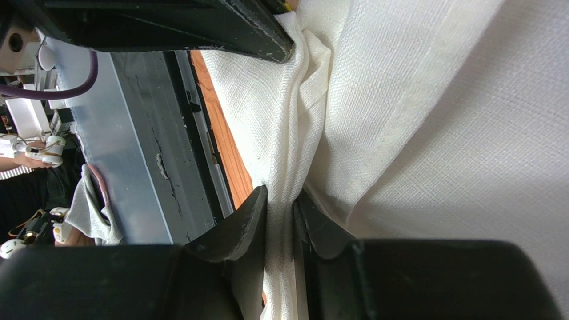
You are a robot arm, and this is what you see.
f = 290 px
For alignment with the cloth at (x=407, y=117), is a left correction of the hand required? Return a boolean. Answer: False
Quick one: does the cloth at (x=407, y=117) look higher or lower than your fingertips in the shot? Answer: Higher
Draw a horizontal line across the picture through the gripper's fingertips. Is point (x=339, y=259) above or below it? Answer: Below
